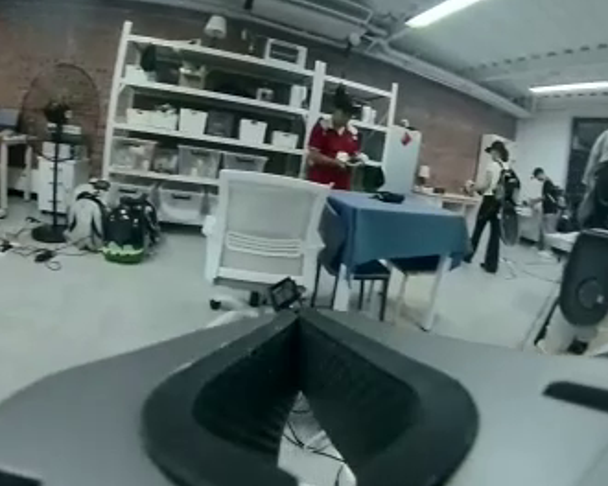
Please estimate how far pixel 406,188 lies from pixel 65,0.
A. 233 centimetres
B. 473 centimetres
B
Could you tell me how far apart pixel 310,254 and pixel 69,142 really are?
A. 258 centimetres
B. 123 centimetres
A
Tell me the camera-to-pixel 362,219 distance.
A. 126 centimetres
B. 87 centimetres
A
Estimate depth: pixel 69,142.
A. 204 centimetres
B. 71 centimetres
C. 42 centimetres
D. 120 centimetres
A
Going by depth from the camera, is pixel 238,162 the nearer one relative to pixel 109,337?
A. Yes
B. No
B
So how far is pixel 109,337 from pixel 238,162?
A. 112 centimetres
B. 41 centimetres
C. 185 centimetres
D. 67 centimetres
C
